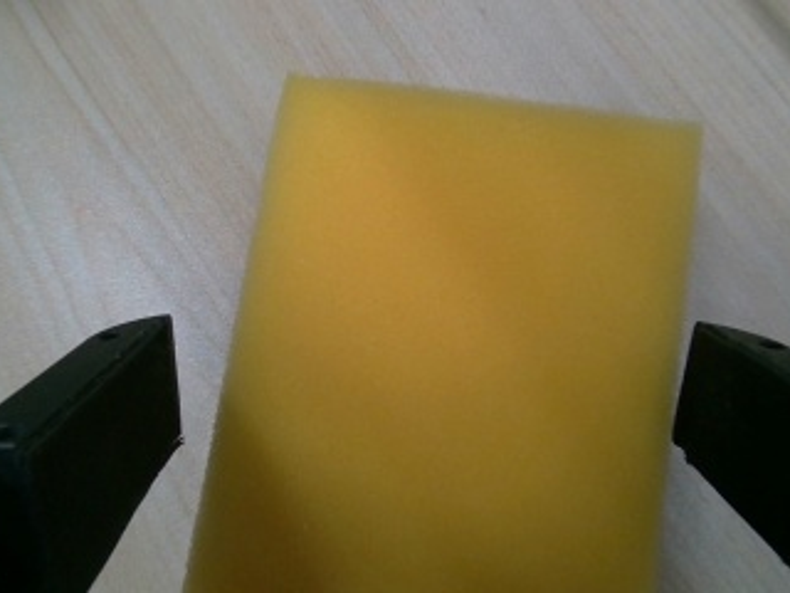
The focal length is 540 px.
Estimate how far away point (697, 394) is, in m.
0.081
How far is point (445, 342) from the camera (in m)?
0.084
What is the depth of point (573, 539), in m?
0.080
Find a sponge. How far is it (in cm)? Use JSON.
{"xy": [455, 359], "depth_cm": 8.3}
